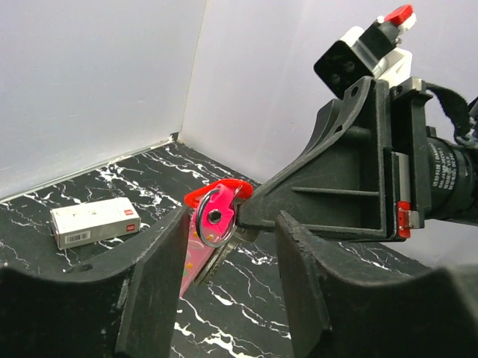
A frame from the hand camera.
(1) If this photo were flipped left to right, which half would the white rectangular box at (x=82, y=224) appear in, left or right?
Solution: Right
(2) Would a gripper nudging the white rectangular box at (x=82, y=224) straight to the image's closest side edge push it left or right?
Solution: Left
